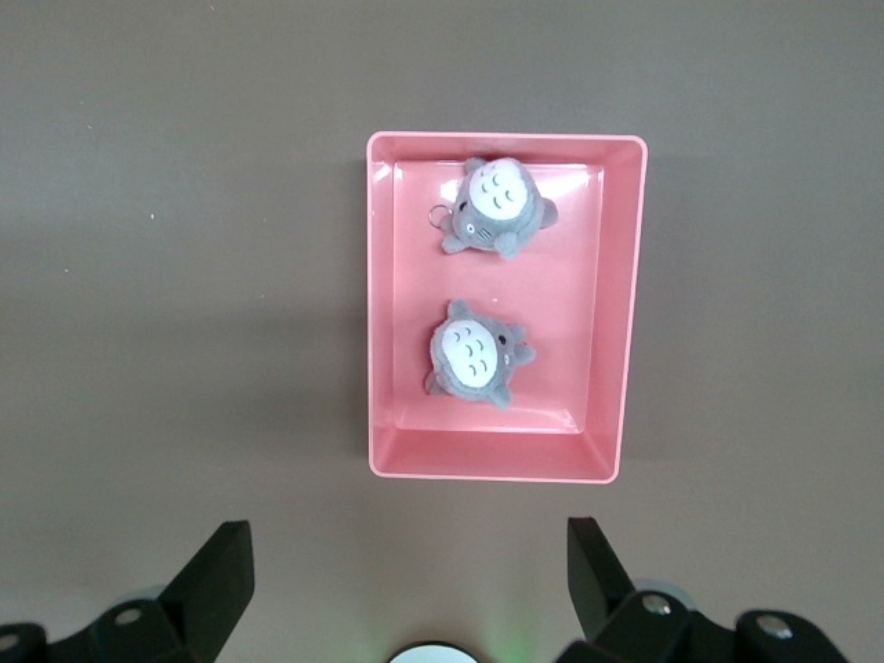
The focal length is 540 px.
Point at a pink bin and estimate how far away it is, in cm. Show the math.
Pixel: (629, 304)
Opposite edges: (498, 479), (506, 134)
Size in the image = √((506 − 498)² + (479 − 134)²) = 345 px
True size ≈ 32.5 cm
Depth = focal length × true size ÷ size in the image = 540 × 32.5 ÷ 345 = 50.9 cm
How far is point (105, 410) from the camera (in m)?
0.63
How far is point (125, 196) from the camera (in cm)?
57.6
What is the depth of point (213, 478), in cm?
63.8
